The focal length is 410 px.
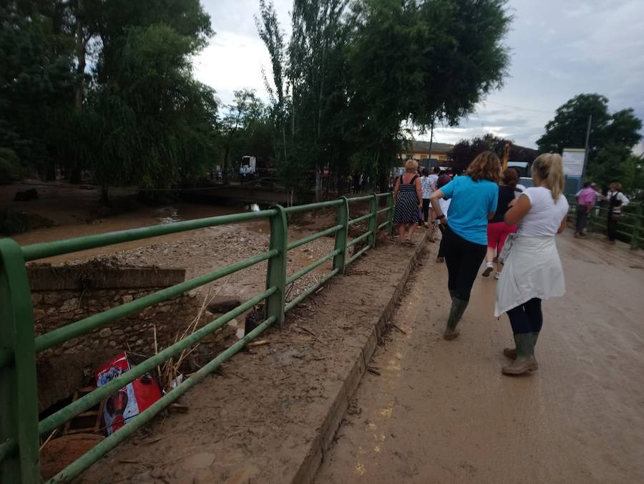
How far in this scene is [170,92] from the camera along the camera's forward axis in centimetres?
2173

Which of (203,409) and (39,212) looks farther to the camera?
(39,212)

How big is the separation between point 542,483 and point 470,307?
3.13m

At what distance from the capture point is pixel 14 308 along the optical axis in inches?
56.9

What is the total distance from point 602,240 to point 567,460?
13.1 m

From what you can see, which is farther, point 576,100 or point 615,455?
point 576,100

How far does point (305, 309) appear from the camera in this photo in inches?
165

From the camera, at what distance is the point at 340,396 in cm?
272

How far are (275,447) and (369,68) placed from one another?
15.3 meters

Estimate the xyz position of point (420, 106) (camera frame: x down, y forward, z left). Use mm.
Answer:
(-4915, 15023, -3566)

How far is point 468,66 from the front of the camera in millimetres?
14367

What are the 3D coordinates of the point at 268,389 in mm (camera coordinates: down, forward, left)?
(951, 2668, 343)

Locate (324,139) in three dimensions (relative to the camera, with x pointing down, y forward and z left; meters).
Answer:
(-4.78, 19.28, -0.12)

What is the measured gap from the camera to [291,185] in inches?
824

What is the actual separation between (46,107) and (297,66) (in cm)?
1080

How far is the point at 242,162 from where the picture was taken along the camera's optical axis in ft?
133

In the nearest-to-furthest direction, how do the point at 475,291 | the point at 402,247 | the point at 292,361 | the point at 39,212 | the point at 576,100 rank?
the point at 292,361 < the point at 475,291 < the point at 402,247 < the point at 39,212 < the point at 576,100

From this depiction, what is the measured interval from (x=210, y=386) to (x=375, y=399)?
1.18m

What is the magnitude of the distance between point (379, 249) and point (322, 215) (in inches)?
446

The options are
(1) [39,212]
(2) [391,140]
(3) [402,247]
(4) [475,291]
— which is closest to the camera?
(4) [475,291]

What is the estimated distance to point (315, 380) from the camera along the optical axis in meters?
2.82

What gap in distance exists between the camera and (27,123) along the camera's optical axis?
1655cm

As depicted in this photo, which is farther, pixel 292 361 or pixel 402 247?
pixel 402 247
